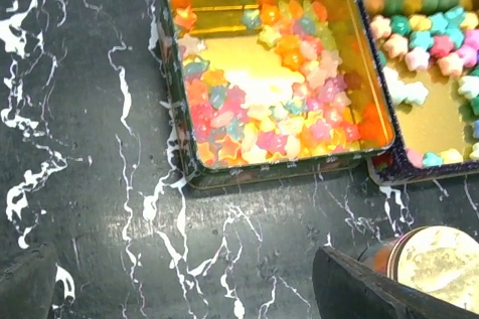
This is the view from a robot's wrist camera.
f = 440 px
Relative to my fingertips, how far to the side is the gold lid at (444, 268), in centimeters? Right by 19.2 centimeters.
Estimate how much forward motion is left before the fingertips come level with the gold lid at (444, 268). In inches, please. Approximately 3.4 inches.
